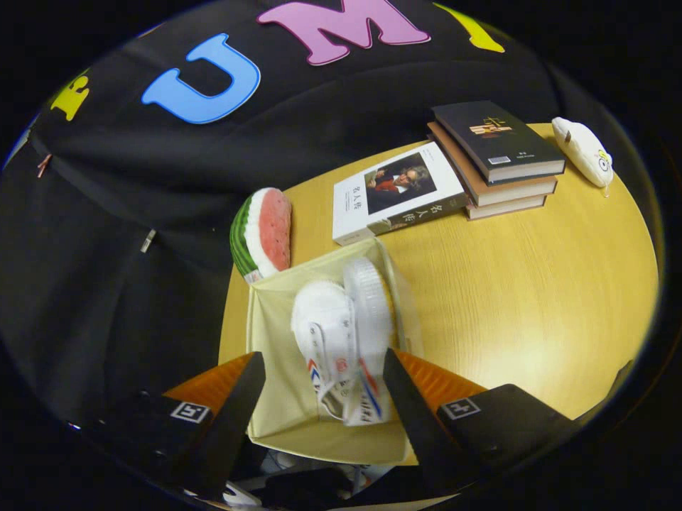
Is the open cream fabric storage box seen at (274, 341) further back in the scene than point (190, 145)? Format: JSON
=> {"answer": false}
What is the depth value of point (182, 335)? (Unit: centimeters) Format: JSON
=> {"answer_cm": 77.4}
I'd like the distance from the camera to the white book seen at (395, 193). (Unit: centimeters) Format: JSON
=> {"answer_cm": 41.7}
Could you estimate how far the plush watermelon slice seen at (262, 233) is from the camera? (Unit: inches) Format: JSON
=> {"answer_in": 19.5}
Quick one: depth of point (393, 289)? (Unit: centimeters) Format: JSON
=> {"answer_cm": 21.1}
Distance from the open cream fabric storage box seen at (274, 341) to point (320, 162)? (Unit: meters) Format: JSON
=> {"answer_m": 0.631}
